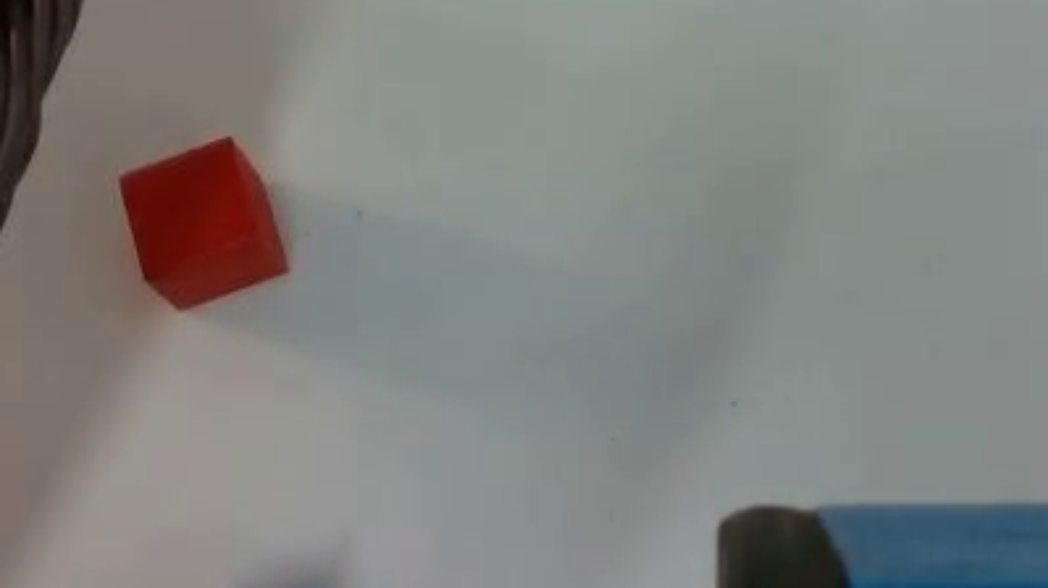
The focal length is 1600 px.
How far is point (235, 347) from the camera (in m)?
0.399
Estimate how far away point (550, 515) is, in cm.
37.8
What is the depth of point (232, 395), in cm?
39.5
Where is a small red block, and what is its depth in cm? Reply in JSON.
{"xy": [203, 221], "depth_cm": 38.2}
